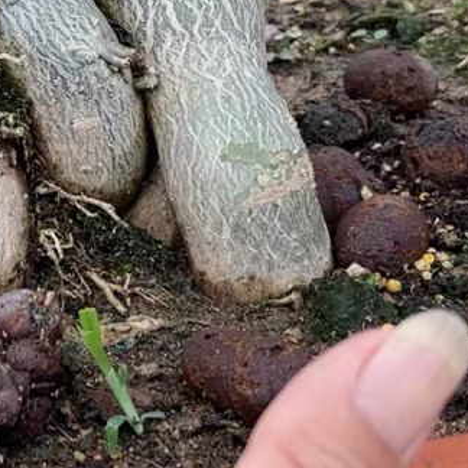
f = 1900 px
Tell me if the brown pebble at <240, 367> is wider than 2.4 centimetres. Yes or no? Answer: Yes.
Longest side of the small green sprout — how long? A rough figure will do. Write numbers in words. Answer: Five centimetres.
